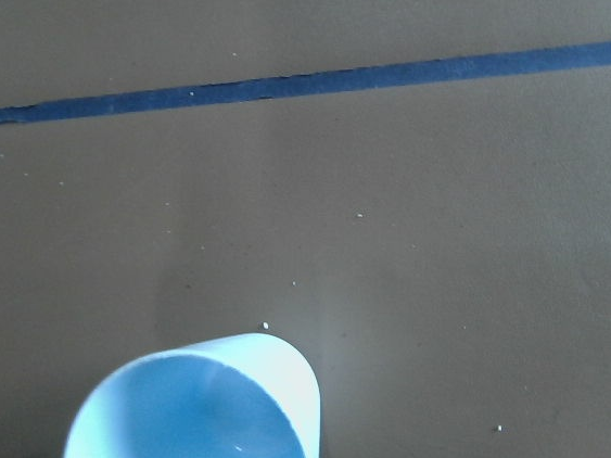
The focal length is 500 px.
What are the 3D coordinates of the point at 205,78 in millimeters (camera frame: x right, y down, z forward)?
(-48, -72, 238)

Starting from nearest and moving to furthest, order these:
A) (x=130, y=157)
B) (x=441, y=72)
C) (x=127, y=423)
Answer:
(x=127, y=423) < (x=441, y=72) < (x=130, y=157)

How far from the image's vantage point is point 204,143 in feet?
0.779

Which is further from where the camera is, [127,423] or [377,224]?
[377,224]

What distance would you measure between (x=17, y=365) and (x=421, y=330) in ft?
0.647

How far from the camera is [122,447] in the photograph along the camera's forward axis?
7.11 inches

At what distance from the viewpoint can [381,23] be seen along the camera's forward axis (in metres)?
0.224

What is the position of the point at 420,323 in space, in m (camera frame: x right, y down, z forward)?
(0.051, 0.042, 0.221)

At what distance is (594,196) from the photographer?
0.689ft

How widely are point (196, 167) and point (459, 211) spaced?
0.122 metres

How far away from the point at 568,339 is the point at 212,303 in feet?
0.514

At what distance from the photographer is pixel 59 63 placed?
25.0cm

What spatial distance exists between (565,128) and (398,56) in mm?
78

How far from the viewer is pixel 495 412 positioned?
216 millimetres

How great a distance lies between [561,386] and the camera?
0.212 m

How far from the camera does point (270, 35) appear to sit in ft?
0.763

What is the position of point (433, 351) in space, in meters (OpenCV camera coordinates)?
(0.056, 0.053, 0.220)

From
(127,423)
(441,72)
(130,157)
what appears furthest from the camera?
(130,157)

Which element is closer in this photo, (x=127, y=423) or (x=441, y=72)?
(x=127, y=423)

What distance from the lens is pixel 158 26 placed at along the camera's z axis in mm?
242

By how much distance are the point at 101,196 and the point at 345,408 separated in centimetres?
15.3

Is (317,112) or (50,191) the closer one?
(317,112)

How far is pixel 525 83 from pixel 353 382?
15.1 cm
